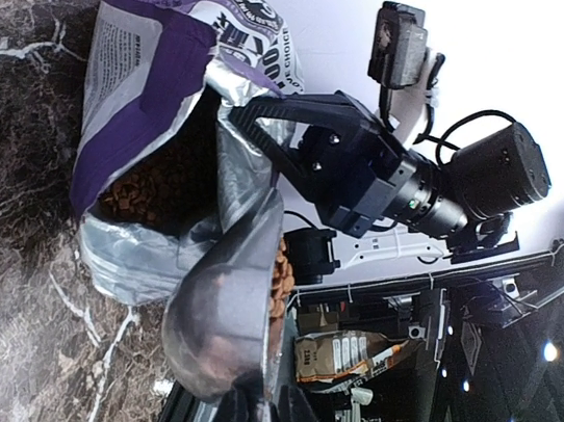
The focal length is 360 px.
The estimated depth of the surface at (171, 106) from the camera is 15.8 cm.
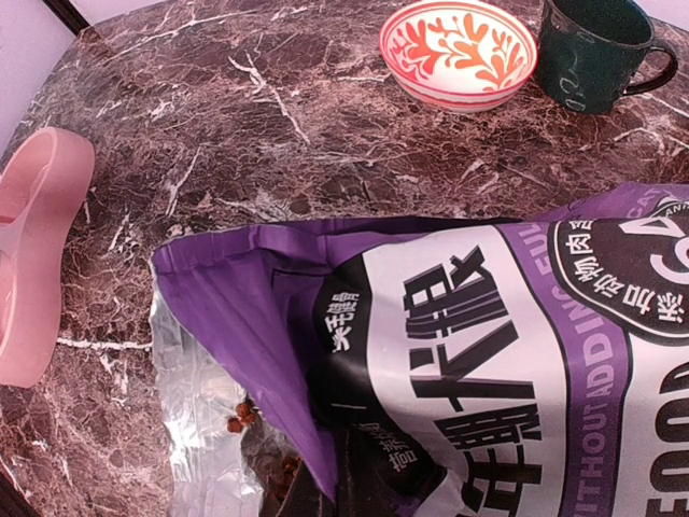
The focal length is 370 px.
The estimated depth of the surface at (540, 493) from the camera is 7.3 cm.
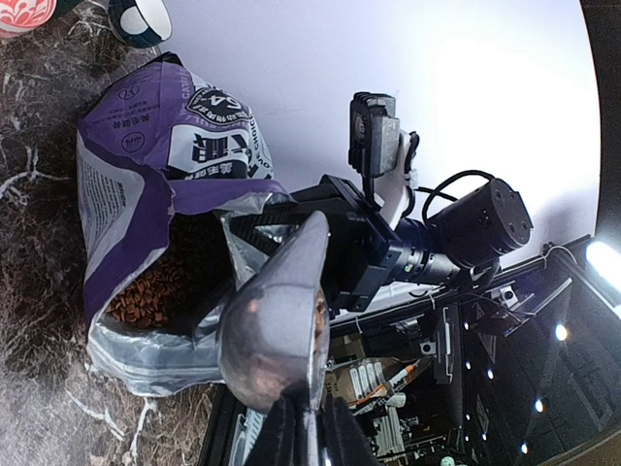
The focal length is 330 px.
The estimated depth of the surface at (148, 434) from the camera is 25.1 cm.
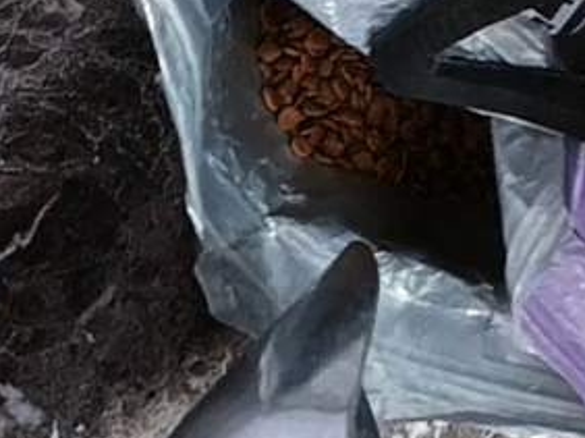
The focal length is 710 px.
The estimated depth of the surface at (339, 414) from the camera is 9.9 cm.
